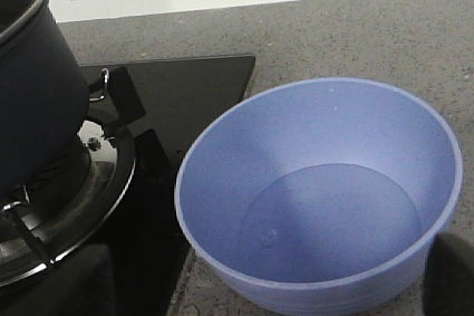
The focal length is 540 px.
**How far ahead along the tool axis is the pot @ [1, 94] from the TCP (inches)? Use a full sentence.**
The axial distance from the jaws to the pot @ [1, 94] is 7.6 in.

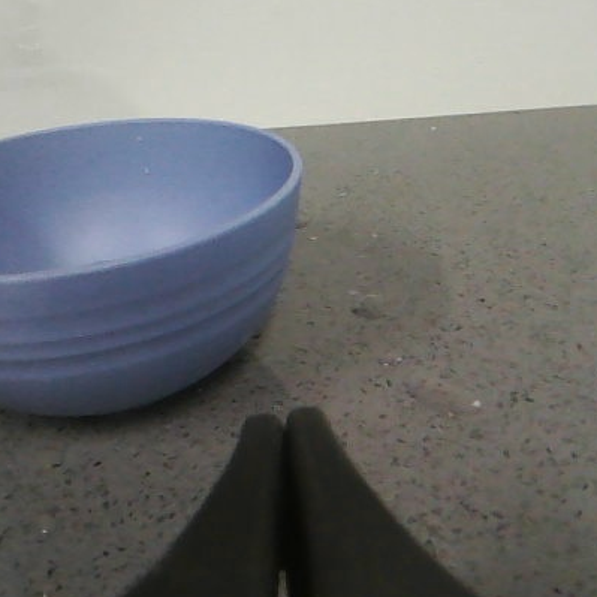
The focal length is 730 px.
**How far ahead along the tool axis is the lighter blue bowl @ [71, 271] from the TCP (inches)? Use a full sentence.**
The axial distance from the jaws to the lighter blue bowl @ [71, 271] is 2.9 in.

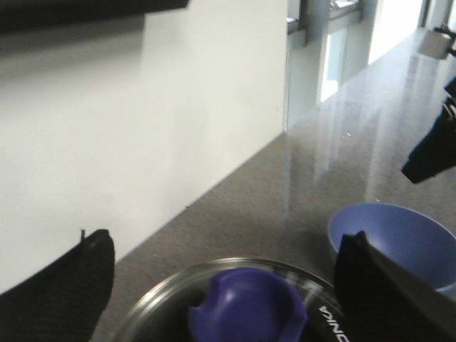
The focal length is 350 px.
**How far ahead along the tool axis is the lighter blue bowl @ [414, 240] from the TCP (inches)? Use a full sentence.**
The axial distance from the jaws to the lighter blue bowl @ [414, 240] is 10.8 in.

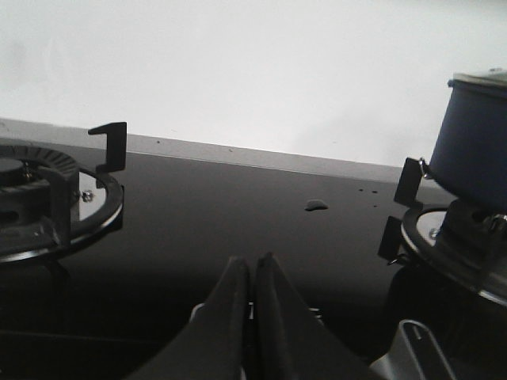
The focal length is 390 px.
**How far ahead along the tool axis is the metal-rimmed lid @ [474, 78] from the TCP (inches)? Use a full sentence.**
The axial distance from the jaws to the metal-rimmed lid @ [474, 78] is 7.9 in.

